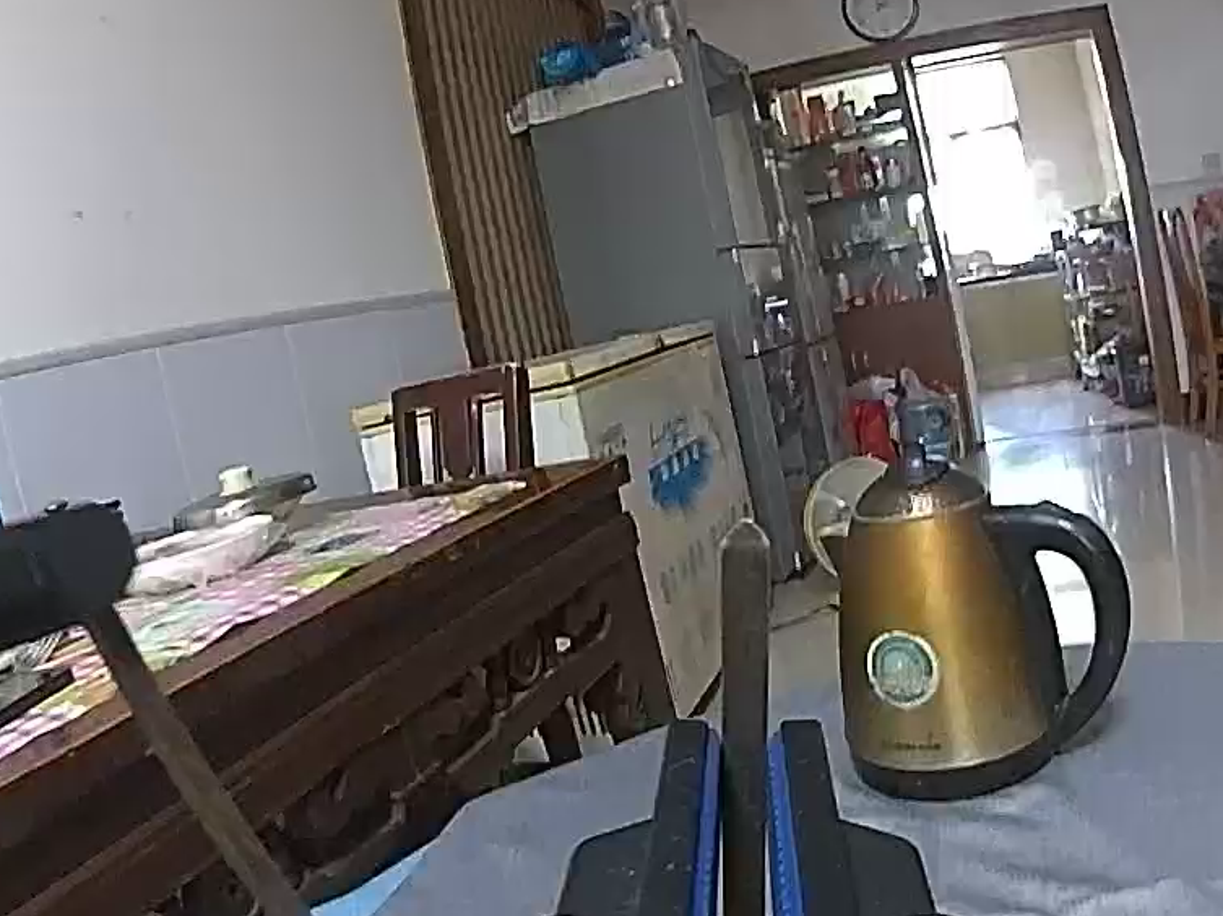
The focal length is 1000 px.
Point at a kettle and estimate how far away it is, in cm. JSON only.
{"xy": [952, 663], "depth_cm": 63.8}
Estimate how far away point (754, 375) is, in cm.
316.2
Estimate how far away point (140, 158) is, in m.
1.66
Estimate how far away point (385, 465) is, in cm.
200.3
